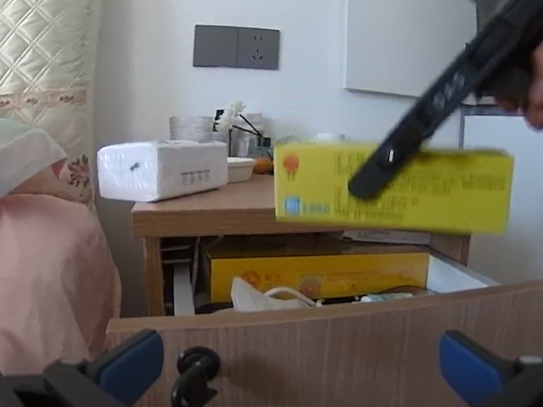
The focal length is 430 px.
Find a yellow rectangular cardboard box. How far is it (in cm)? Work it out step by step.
Pixel: (445, 190)
Opposite edges: (275, 181), (510, 193)
Size in the image = sqrt((510 - 275)**2 + (193 - 181)**2) = 235 px
Real size ~ 15.4 cm
Distance from the camera = focal length * real size / size in the image = 430 * 15.4 / 235 = 28.2 cm
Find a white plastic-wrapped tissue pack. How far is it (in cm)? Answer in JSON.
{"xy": [137, 172], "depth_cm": 39.6}
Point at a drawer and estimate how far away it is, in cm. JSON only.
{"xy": [352, 375], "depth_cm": 24.4}
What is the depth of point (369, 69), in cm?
84.7
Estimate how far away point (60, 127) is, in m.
0.574
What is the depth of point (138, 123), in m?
0.741
